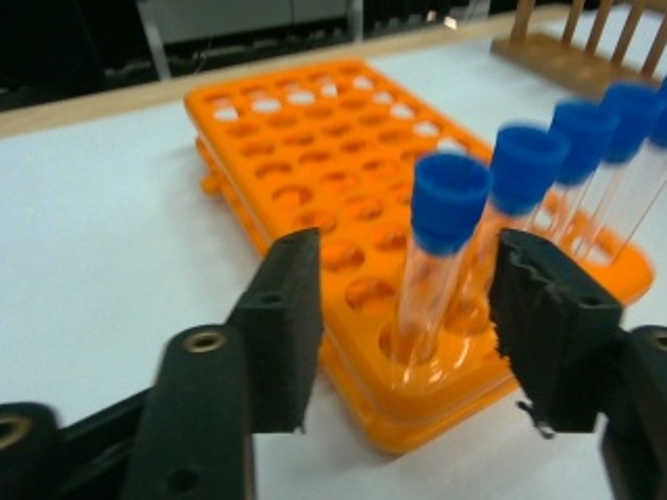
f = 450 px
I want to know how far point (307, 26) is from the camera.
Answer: ~218.3 cm
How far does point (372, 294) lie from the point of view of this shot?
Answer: ~16.3 cm
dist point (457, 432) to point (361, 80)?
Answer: ~22.4 cm
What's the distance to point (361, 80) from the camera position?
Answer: ~29.8 cm
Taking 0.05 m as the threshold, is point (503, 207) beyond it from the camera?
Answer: Yes
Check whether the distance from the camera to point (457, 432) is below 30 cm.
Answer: Yes
